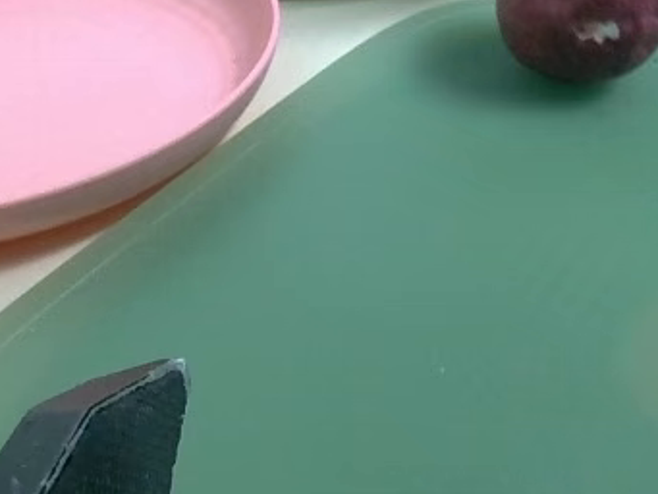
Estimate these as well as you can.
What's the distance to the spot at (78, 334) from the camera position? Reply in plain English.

The spot at (78, 334) sits about 191 mm away.

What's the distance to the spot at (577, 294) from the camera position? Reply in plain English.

The spot at (577, 294) sits about 191 mm away.

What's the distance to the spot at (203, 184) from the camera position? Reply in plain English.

The spot at (203, 184) sits about 233 mm away.

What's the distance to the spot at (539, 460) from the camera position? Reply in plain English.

The spot at (539, 460) sits about 155 mm away.

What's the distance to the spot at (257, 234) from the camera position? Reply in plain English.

The spot at (257, 234) sits about 214 mm away.

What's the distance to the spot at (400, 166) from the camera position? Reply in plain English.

The spot at (400, 166) sits about 234 mm away.

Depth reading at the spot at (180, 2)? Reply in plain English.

That's 313 mm.

